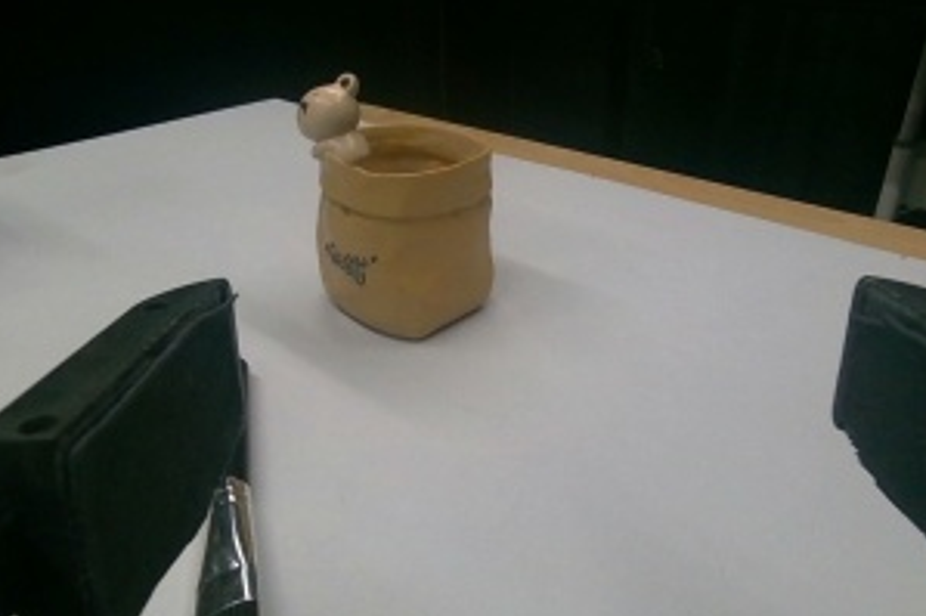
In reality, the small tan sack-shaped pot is 3.0 inches wide.
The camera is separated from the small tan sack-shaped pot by 10.9 inches.
